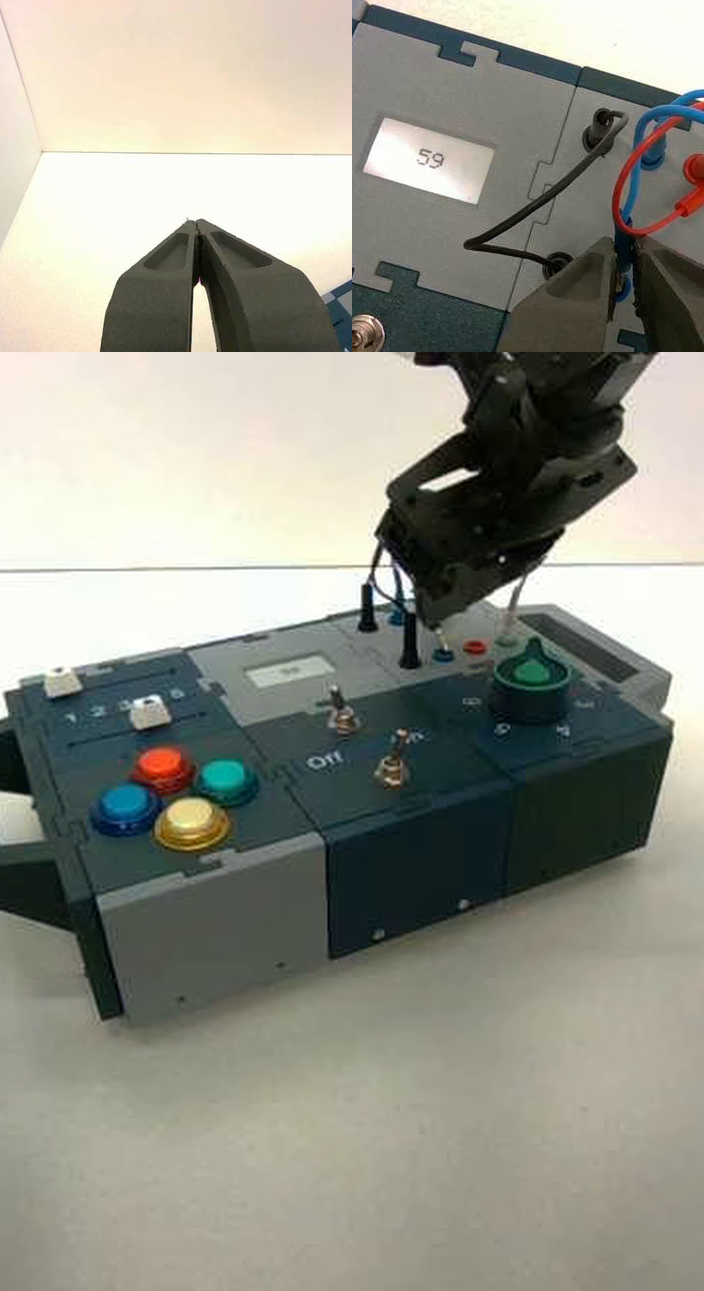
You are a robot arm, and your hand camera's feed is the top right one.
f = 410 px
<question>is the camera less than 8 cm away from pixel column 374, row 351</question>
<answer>Nope.</answer>
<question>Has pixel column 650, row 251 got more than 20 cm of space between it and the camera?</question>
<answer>Nope.</answer>
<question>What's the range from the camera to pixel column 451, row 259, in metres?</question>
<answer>Depth: 0.174 m.</answer>
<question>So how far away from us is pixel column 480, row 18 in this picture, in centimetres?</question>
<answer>28.8 cm, roughly.</answer>
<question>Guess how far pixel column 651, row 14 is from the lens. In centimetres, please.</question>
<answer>The depth is 27.9 cm.</answer>
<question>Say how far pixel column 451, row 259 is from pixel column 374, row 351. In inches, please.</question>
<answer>Just about 1.7 in.</answer>
